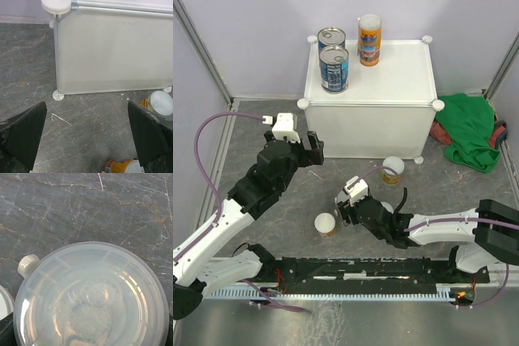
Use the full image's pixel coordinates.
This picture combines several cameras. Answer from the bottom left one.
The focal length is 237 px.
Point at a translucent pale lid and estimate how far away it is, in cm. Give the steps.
Location: (90, 317)
Edge pixels: (13, 318), (169, 318)
Size in the image = 169 - 13 = 156 px
Physical size ≈ 6.6 cm
Distance from the camera = focal length × physical size / size in the image = 237 × 6.6 / 156 = 10.0 cm
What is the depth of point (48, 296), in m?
0.100
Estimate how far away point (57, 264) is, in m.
0.104
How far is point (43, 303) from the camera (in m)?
0.099
